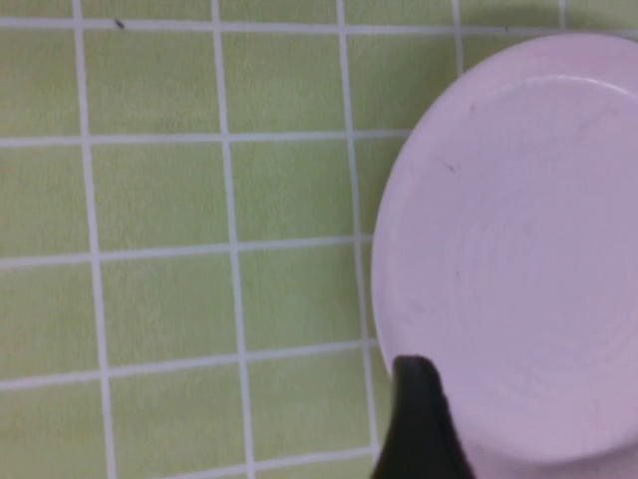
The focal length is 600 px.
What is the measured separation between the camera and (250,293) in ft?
0.76

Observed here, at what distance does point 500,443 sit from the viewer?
0.807 ft

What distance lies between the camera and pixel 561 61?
10.01 inches

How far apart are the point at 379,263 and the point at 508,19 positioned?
4.78 inches

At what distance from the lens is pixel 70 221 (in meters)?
0.22

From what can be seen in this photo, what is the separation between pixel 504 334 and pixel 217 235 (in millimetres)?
124

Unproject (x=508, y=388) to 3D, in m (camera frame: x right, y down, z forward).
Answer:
(0.079, 0.058, 0.249)

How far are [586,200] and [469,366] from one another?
0.09 metres

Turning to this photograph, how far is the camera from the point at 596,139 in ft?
0.86

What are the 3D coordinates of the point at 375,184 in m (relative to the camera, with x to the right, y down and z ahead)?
(0.024, -0.026, 0.244)

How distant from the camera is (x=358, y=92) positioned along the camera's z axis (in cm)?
24.4

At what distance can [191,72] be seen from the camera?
231 millimetres

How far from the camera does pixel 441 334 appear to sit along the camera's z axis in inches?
9.63

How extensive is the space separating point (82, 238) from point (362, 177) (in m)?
0.11

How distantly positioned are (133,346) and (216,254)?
1.77 inches

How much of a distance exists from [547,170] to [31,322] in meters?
0.21

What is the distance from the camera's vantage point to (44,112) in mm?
220

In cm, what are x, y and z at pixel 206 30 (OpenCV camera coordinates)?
(-4.2, -8.4, 23.3)
